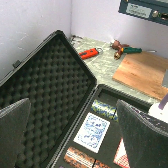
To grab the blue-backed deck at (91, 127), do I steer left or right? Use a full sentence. The lateral correction needed for the blue-backed deck at (91, 127) is to the right.
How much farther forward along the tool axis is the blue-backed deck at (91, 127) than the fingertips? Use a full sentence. Depth-wise, along the approach, the blue-backed deck at (91, 127) lies in front of the fingers by 3.4 inches.
